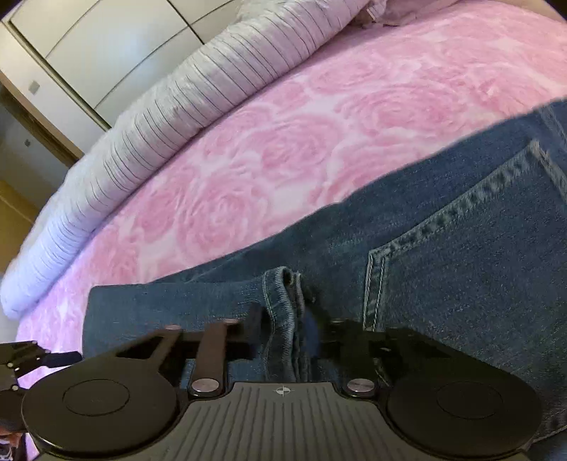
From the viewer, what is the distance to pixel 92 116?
3.991 feet

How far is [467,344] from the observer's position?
9.4cm

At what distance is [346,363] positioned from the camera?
0.068 m

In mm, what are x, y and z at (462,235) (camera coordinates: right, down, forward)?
(98, -9, 114)

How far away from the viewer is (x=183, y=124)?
0.372 metres

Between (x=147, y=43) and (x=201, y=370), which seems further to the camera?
(x=147, y=43)

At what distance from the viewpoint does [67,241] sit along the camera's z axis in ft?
1.396

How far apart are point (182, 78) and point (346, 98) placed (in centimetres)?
26.9

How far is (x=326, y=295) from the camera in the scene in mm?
141

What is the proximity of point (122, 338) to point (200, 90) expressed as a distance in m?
0.363

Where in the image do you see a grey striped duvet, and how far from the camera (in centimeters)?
(170, 117), 36.0 centimeters

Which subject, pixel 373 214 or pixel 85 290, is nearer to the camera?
pixel 373 214

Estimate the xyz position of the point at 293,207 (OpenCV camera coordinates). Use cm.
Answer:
(1.2, -3.4, 19.9)

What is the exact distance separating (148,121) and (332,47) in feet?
1.064

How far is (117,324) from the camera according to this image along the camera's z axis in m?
0.220

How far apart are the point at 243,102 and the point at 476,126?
32.9 cm

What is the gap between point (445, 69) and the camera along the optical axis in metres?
0.196

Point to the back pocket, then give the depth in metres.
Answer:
(471, 255), 0.108 metres

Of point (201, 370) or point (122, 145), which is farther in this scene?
point (122, 145)
